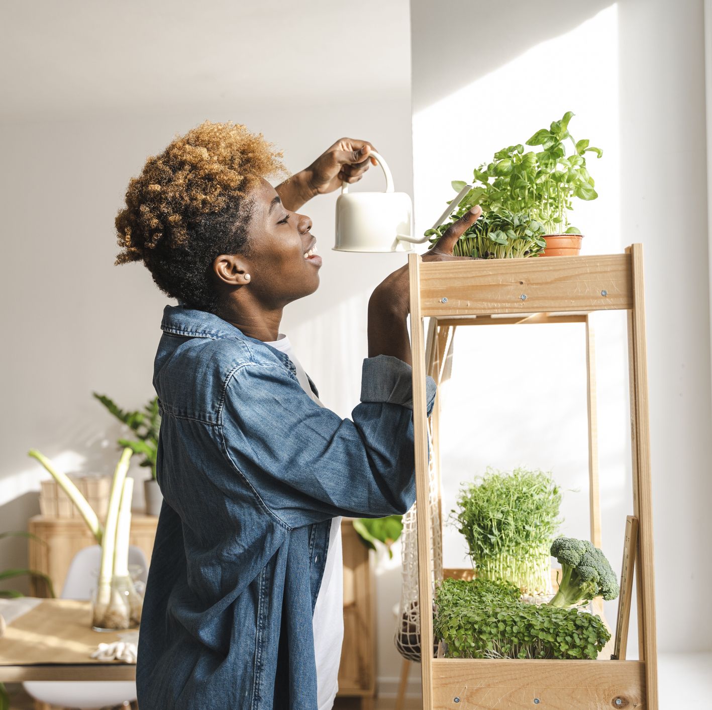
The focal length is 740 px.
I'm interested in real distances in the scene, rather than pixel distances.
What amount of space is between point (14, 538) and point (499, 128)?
351 centimetres

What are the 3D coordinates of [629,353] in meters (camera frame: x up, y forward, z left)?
(0.00, 0.88, -0.33)

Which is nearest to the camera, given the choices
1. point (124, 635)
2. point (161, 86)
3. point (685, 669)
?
point (685, 669)

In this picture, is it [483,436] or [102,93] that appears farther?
[102,93]

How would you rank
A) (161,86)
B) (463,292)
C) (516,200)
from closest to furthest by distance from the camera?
1. (463,292)
2. (516,200)
3. (161,86)

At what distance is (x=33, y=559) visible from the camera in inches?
140

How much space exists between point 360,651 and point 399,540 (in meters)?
0.54

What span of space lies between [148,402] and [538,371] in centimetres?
270

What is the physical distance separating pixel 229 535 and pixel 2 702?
96.3 inches

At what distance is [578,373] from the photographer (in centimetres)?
161

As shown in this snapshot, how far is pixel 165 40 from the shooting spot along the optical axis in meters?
2.90

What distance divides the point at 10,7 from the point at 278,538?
8.33 ft

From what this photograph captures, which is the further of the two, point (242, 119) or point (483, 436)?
point (242, 119)

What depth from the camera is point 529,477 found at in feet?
4.09

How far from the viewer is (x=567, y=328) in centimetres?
160

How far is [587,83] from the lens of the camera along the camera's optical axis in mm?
1548

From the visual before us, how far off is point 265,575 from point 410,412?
275 millimetres

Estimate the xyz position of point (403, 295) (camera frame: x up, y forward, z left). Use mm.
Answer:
(71, 891, -58)

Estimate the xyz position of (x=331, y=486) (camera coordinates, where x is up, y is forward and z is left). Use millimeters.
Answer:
(-151, 844, 28)

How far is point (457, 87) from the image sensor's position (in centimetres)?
156

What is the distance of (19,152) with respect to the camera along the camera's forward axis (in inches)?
156

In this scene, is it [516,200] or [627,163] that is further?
[627,163]

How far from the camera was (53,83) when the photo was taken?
11.1 feet
